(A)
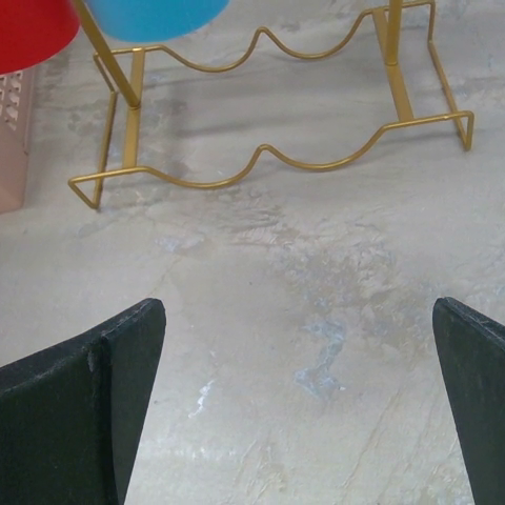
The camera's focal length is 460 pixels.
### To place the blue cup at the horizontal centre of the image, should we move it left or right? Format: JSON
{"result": "right"}

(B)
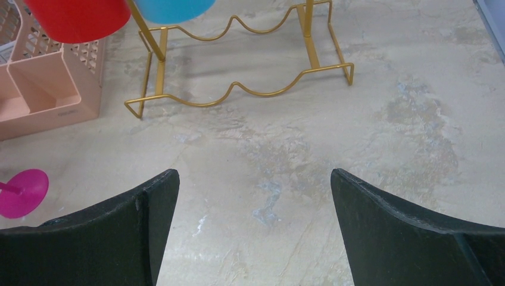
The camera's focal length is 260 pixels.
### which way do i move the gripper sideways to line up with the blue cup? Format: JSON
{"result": "left"}

